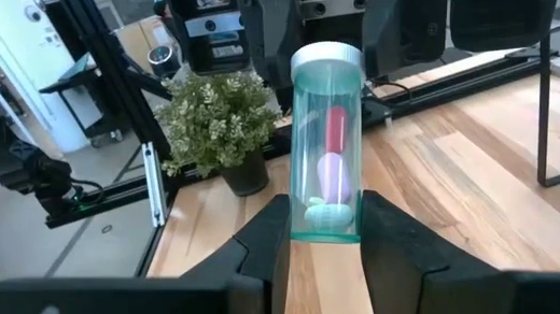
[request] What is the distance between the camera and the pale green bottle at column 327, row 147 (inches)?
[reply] The pale green bottle at column 327, row 147 sits about 4.1in away.
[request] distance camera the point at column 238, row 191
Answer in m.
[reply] Approximately 0.582m.
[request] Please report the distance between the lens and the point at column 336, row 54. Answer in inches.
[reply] It's 4.3in away.
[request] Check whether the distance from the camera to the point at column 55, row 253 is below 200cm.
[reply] no
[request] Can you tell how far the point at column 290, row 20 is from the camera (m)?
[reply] Estimated at 0.134m.
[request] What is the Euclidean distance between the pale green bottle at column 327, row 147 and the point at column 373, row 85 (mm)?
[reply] That's roughly 705mm.
